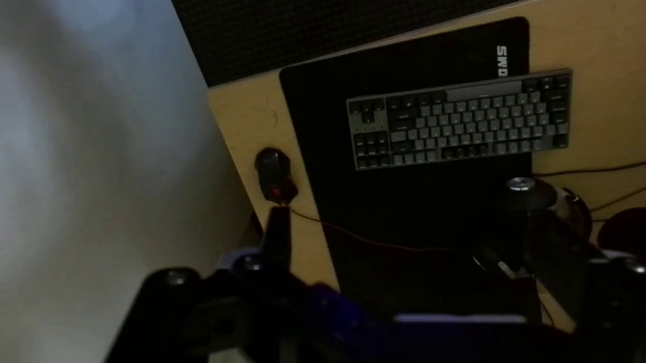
The point at [442, 21] lies at a distance from the headphones at [533, 195] of about 321 millimeters.
The depth of the headphones at [533, 195] is 707 millimeters.
The camera is separated from the point at [313, 194] by 850 millimeters.
The direct distance between the point at [313, 194] and the point at [206, 131] works out to 791 millimeters.
Looking at the point at [43, 229] and the point at [547, 52], the one further back is the point at [43, 229].
The point at [333, 15] is at a depth of 693 millimeters.
In camera coordinates, the point at [206, 131] has a depth of 1508 millimeters.
Between the point at [442, 21] and the point at [113, 182], the greater distance from the camera belongs to the point at [113, 182].
